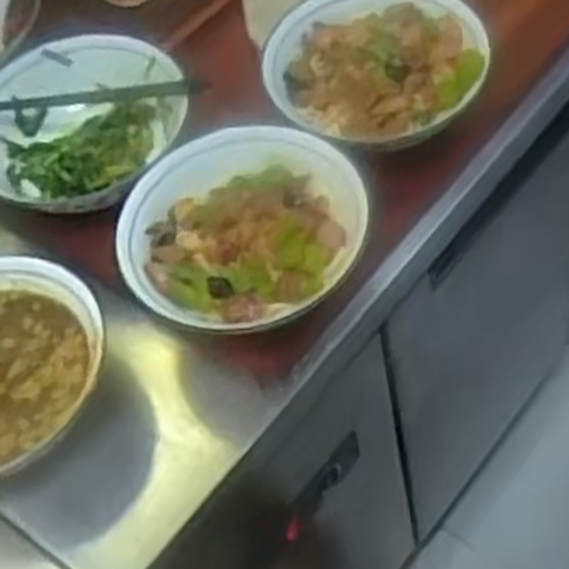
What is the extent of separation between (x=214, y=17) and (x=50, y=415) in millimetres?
534

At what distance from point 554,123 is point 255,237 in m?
0.450

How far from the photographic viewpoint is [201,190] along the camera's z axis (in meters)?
0.921

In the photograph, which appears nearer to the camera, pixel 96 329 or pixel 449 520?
pixel 96 329

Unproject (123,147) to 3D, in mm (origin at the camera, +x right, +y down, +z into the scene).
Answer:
(-159, -136, 1034)

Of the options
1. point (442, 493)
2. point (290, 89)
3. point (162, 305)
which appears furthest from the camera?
point (442, 493)

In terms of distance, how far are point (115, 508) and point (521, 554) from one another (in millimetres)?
1058

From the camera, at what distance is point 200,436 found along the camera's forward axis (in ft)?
2.940

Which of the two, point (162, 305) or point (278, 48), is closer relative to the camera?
point (162, 305)

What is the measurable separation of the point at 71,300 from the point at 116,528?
0.650 ft

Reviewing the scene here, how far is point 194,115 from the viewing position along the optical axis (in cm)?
103.4

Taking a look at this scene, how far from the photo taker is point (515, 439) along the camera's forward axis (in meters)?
1.663

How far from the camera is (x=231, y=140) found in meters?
0.944

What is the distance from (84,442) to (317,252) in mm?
273

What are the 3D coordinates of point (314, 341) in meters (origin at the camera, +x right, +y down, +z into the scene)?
(0.028, 0.052, 0.927)

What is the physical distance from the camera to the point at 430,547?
5.170 ft

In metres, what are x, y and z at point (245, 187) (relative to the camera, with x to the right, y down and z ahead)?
(-0.034, -0.086, 0.911)

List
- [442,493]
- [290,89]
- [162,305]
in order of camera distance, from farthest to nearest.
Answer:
[442,493]
[290,89]
[162,305]

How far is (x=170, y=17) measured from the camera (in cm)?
117.9

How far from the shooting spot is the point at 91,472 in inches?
35.96

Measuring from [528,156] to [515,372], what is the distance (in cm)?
57.2

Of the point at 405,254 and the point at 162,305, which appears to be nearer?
the point at 162,305

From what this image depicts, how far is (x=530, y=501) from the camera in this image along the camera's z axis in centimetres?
173.7
